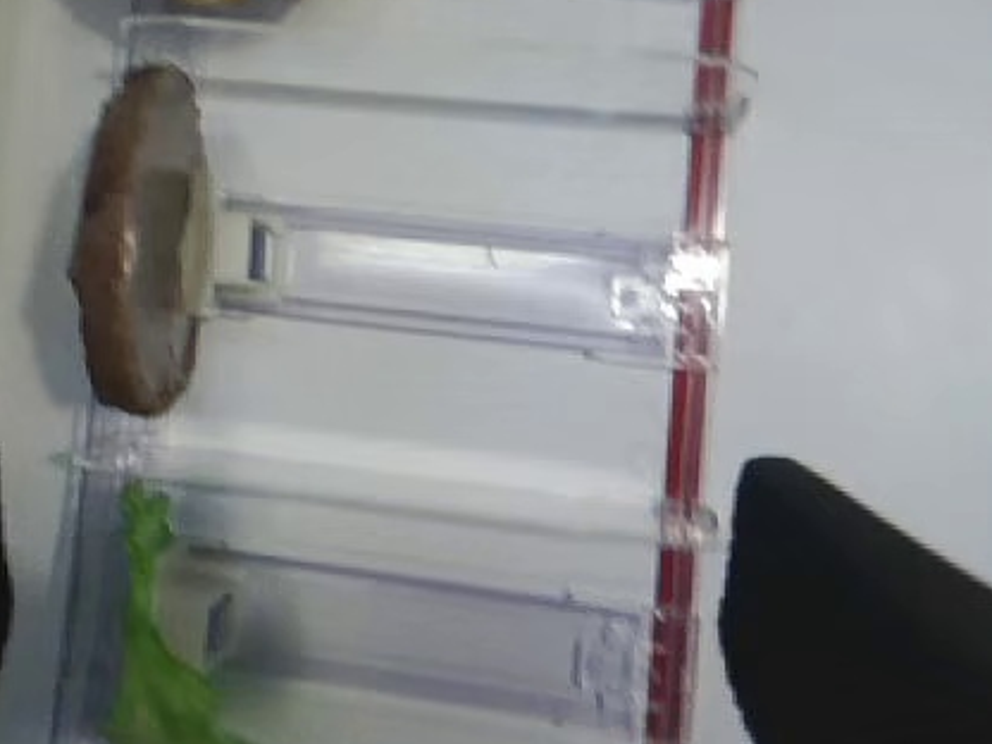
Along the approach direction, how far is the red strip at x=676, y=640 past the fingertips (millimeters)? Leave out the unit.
175
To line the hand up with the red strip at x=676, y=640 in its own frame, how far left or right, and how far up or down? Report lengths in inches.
right by 3.5 / down by 6.3
